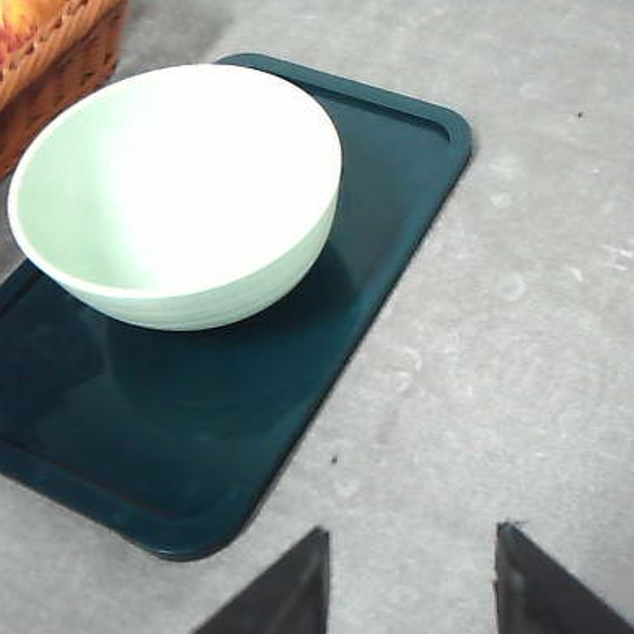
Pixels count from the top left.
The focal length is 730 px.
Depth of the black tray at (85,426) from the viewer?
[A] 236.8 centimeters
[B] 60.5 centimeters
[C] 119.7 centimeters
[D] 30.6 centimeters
[D]
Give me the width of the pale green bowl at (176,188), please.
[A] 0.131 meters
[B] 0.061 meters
[A]
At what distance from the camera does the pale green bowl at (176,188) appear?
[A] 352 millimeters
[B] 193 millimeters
[A]
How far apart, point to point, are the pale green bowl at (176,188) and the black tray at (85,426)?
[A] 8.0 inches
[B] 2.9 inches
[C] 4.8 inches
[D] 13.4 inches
[C]
